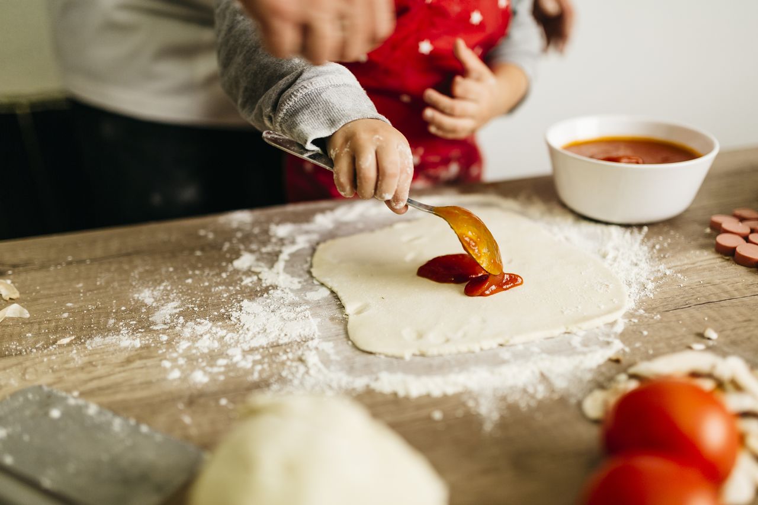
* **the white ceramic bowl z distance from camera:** 638 mm
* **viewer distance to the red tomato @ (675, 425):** 411 mm
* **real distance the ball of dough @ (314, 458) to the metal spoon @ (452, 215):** 262 mm
